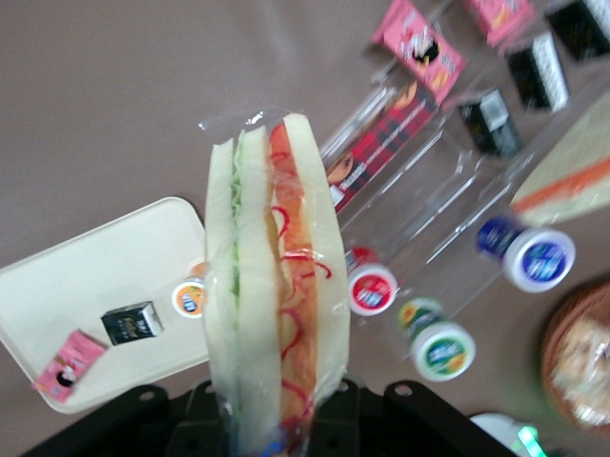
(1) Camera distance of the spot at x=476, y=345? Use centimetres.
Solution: 61.8 cm
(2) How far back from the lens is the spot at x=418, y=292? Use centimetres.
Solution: 58.5 cm
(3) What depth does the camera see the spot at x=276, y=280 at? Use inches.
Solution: 4.7 in
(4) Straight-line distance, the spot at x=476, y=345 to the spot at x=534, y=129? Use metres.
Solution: 0.358 m
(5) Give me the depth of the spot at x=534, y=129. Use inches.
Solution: 18.8 in
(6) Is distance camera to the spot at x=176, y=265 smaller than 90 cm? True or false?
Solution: true
